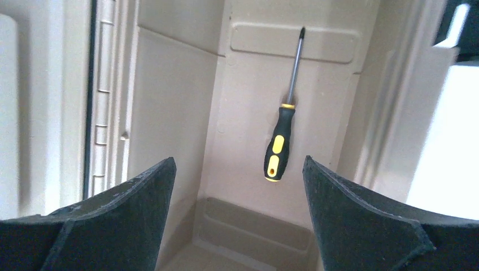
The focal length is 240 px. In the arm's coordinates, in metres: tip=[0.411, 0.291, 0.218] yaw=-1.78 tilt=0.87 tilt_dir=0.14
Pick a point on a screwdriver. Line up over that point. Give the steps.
Screwdriver: pixel (277, 155)
Going straight down, the gripper lands at: (294, 135)
Error right in the image ≈ -0.016 m
Error up in the image ≈ -0.024 m
Image right, in the arm's axes = (cos(yaw), sin(yaw)) = (cos(-1.78), sin(-1.78)) = (-0.208, -0.978)
Image up, in the arm's axes = (-sin(yaw), cos(yaw)) = (0.978, -0.208)
Move = error right × image right + error up × image up = -0.016 × (-0.208, -0.978) + (-0.024) × (0.978, -0.208) = (-0.020, 0.021) m
Goal = tip + move = (0.411, 0.291) + (-0.020, 0.021) = (0.391, 0.312) m
Distance to move = √((-0.020)² + 0.021²) = 0.029 m
Already lined up (within 0.02 m)? 0.029 ≥ 0.02, so no
